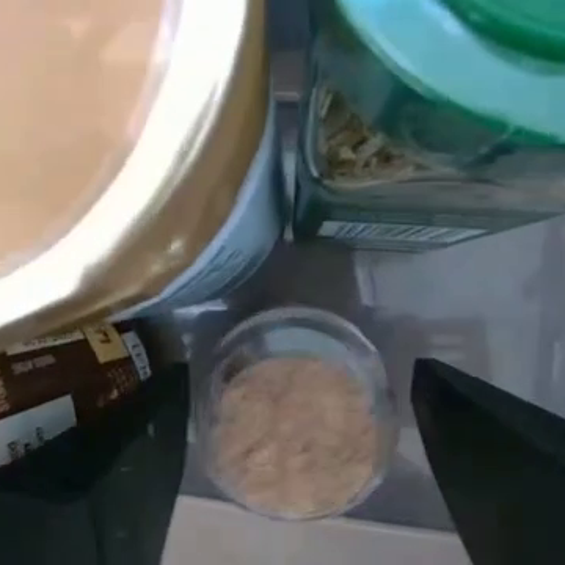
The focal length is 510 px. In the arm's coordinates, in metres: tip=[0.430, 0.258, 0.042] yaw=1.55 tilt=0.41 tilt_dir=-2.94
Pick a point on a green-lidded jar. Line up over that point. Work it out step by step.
Green-lidded jar: at (503, 101)
Where the gripper would land: (298, 359)
Error right in the image ≈ 0.015 m
Error up in the image ≈ 0.029 m
Image right, in the arm's axes = (cos(yaw), sin(yaw)) = (cos(1.55), sin(1.55)) = (0.021, 1.000)
Image up, in the arm's axes = (-sin(yaw), cos(yaw)) = (-1.000, 0.021)
Move = error right × image right + error up × image up = 0.015 × (0.021, 1.000) + 0.029 × (-1.000, 0.021) = (-0.029, 0.016) m
Goal = tip + move = (0.430, 0.258) + (-0.029, 0.016) = (0.401, 0.274) m
Length of the move = √((-0.029)² + 0.016²) = 0.033 m
Lined up to begin with (within 0.02 m)? 0.033 ≥ 0.02, so no
